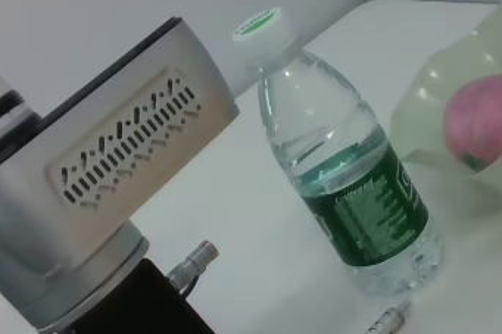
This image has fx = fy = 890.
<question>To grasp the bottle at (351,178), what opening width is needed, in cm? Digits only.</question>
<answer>5.9</answer>
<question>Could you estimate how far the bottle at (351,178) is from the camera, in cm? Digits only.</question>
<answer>48.6</answer>
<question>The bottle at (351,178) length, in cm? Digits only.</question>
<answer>18.3</answer>
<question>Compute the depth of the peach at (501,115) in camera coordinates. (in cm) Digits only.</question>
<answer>53.2</answer>
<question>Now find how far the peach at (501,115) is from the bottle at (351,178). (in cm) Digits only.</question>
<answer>10.9</answer>
